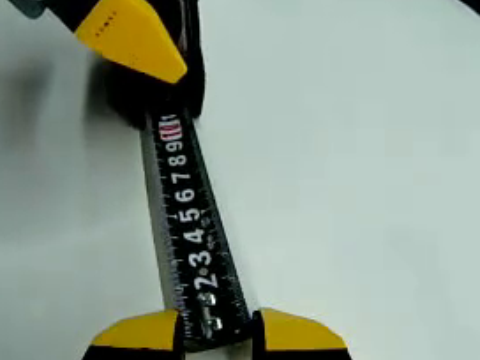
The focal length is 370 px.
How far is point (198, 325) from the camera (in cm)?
10.5
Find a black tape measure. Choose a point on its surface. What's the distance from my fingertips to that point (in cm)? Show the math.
Where the fingertips would meet: pixel (231, 296), depth ≈ 12.5 cm
Black tape measure: pixel (193, 251), depth ≈ 12.7 cm
Forward = object depth - fingertip depth = 12.7 - 12.5 = 0.2 cm
Right of the fingertips ≈ -1.4 cm
Down from the fingertips ≈ -1.8 cm
Distance = √(forward² + right² + down²) = √(0.2² + (-1.4)² + (-1.8)²) = 2.3 cm
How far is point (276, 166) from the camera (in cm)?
18.1
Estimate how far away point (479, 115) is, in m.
0.21
